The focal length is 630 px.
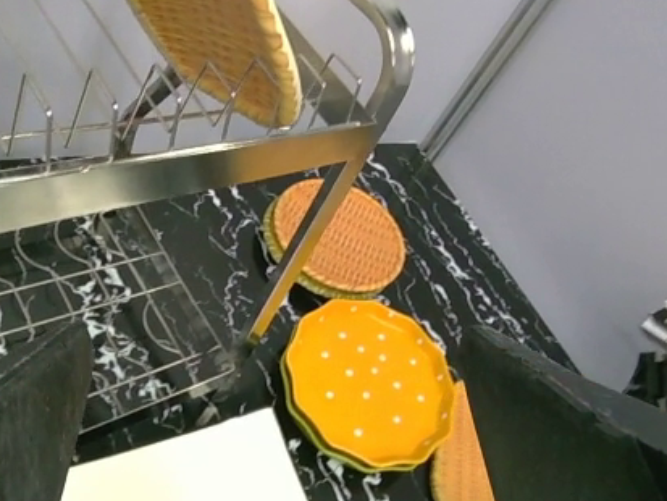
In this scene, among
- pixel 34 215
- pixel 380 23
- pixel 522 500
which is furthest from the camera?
pixel 380 23

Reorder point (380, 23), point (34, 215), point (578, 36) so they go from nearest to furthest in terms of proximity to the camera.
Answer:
point (34, 215)
point (380, 23)
point (578, 36)

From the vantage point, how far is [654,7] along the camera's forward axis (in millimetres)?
789

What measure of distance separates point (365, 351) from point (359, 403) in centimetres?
6.6

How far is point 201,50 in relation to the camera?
368 millimetres

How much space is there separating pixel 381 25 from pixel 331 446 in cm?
41.1

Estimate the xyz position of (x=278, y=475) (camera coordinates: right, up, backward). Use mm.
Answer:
(-48, -195, -540)

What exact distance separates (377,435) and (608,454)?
58.9 centimetres

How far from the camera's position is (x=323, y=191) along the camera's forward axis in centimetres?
41.7

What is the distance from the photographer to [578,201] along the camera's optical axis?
892mm

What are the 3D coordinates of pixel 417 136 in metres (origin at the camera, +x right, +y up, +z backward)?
(0.139, 0.190, -1.071)

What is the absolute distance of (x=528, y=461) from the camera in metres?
0.111

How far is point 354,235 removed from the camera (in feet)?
2.717

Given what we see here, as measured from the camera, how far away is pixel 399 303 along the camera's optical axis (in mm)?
821

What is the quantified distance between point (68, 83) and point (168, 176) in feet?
1.451

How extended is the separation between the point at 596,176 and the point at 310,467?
54.7cm

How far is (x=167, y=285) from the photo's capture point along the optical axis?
684mm

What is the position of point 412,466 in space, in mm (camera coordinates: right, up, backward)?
(79, -218, -638)

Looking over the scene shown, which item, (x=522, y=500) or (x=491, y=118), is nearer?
(x=522, y=500)

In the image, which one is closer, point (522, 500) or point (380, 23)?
point (522, 500)

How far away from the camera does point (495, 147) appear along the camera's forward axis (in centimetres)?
99.1

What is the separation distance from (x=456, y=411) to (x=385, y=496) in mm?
138

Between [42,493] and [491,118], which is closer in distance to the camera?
[42,493]
